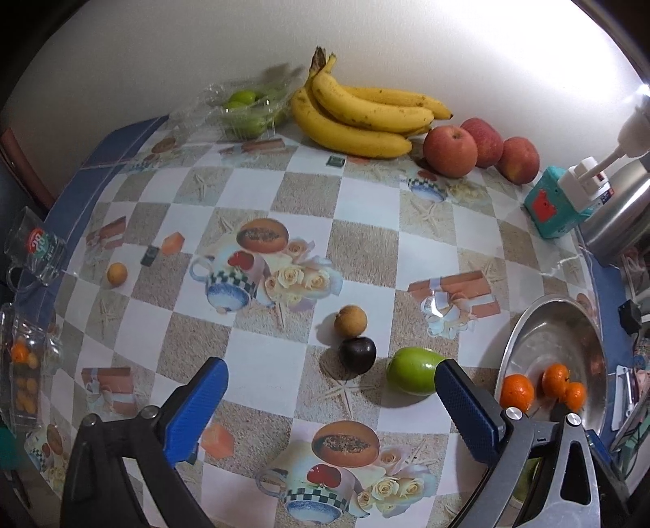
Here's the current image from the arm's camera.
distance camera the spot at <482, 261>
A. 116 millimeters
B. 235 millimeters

B

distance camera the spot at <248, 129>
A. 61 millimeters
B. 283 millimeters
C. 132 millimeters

B

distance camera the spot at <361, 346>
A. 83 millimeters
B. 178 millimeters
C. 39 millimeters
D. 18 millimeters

B

